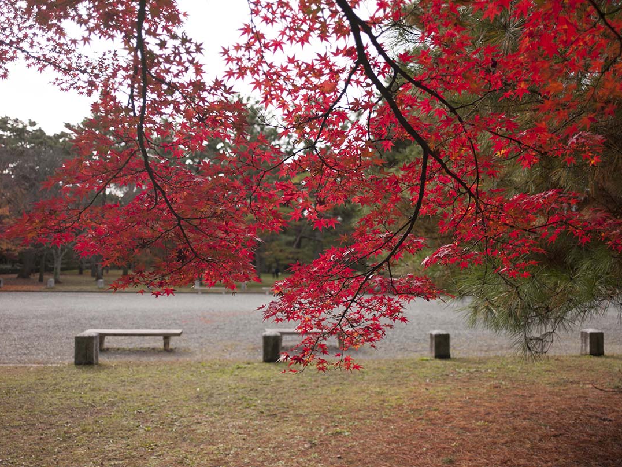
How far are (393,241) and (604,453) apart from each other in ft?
8.07

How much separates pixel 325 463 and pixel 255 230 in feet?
6.14

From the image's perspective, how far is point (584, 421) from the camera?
457cm

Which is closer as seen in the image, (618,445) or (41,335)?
(618,445)

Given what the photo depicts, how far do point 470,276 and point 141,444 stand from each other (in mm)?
3181

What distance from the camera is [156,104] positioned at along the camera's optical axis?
3.30 m

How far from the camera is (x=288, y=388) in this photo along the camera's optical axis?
582 cm

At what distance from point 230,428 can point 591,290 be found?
3.38 meters

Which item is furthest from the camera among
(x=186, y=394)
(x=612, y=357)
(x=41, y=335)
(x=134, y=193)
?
(x=134, y=193)

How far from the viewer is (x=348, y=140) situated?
3.05m

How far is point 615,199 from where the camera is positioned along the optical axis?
153 inches

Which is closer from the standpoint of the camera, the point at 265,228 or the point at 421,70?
the point at 265,228

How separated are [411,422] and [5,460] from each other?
332 cm

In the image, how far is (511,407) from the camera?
5027mm

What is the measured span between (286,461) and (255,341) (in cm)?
554

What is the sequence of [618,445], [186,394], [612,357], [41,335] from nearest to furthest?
1. [618,445]
2. [186,394]
3. [612,357]
4. [41,335]

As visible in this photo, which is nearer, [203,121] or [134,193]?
[203,121]

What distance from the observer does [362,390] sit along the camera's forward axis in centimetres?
570

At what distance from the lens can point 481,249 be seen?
3673 millimetres

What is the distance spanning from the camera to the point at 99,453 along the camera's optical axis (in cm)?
389

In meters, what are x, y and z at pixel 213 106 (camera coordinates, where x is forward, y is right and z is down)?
(3.20, -0.63, -0.81)

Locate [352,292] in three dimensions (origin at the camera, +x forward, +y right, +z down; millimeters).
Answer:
(3066, 261, 366)

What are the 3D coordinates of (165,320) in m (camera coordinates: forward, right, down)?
(12.08, -3.53, 2.10)
